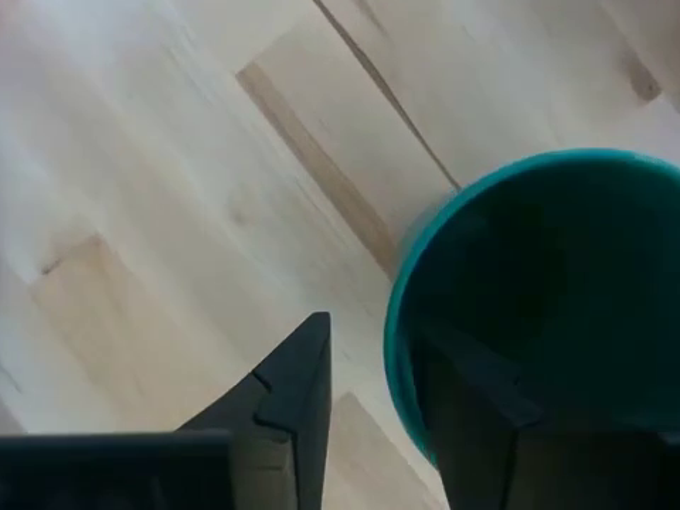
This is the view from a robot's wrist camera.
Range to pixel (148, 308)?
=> Roughly 8.0 inches
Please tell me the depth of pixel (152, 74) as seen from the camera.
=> Roughly 7.5 inches
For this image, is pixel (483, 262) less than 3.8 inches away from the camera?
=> No
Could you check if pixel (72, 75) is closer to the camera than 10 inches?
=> Yes
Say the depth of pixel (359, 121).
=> Roughly 7.5 inches
